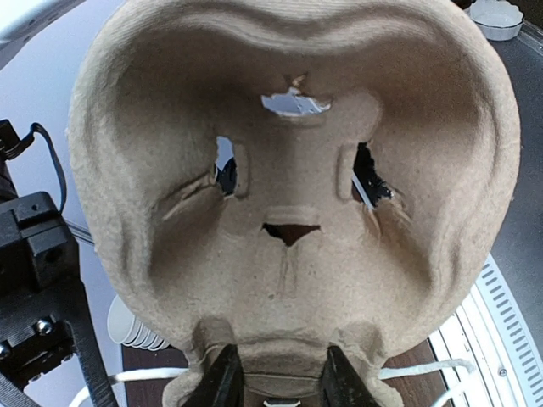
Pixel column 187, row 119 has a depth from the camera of 7.1cm.
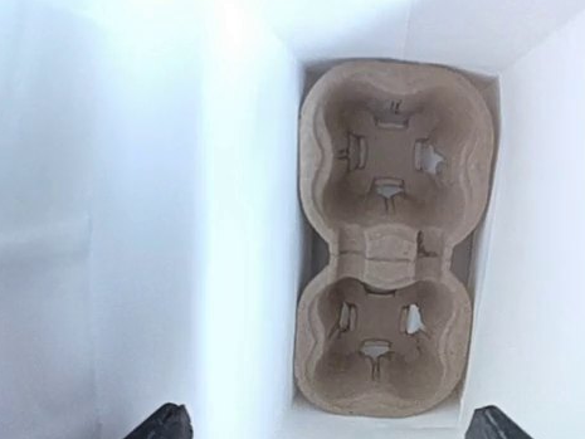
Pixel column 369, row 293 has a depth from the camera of 27.9cm.
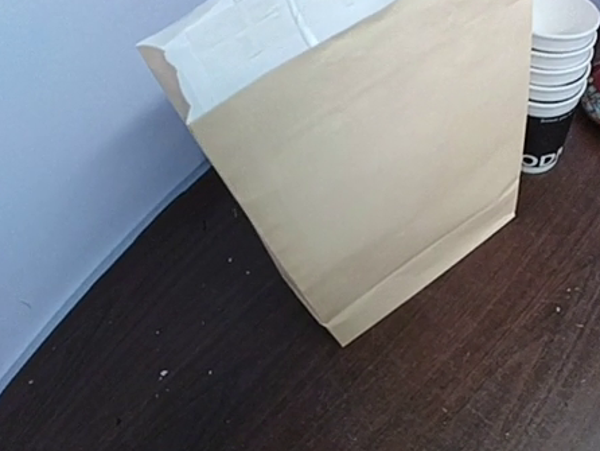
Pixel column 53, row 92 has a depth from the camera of 42.5cm.
